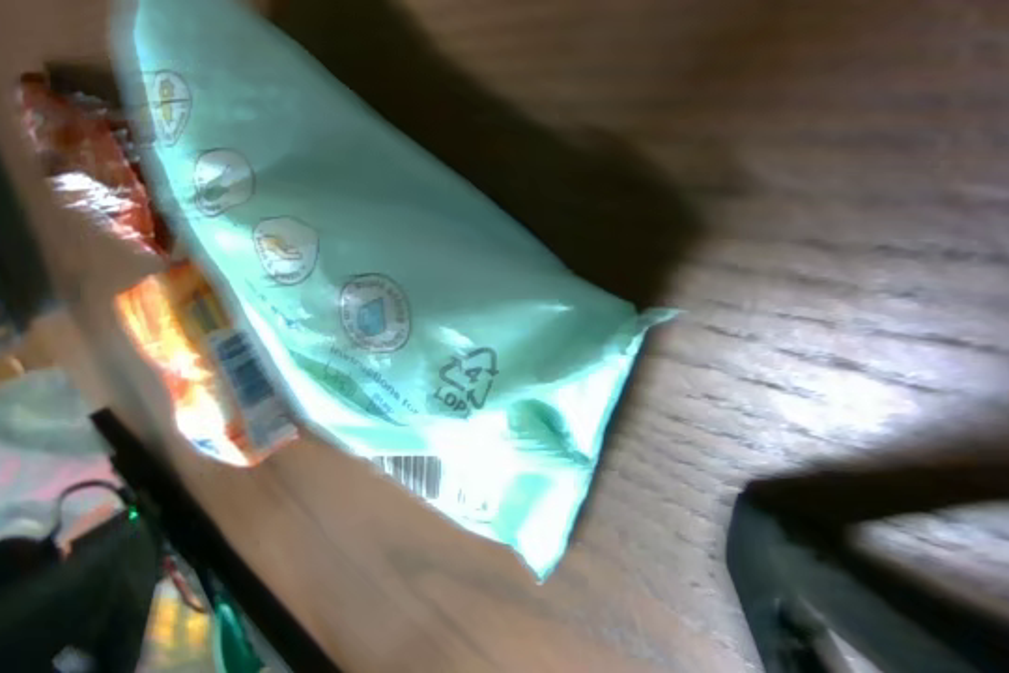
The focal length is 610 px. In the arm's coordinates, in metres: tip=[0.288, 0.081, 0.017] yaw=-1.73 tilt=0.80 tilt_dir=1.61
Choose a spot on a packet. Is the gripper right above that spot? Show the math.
Packet: pixel (449, 348)
Where the gripper would land: (534, 472)
Offset right in the image ~ -0.006 m
Offset up in the image ~ 0.032 m
Image right, in the arm's axes = (cos(yaw), sin(yaw)) = (cos(-1.73), sin(-1.73)) = (-0.159, -0.987)
Image up, in the arm's axes = (-sin(yaw), cos(yaw)) = (0.987, -0.159)
Move = offset right * image right + offset up * image up = -0.006 * (-0.159, -0.987) + 0.032 * (0.987, -0.159) = (0.033, 0.001) m
New position = tip + move = (0.288, 0.081) + (0.033, 0.001) = (0.321, 0.082) m
Length of the move = sqrt(0.033**2 + 0.001**2) = 0.033 m
Lined up (within 0.02 m)? 0.033 >= 0.02, so no
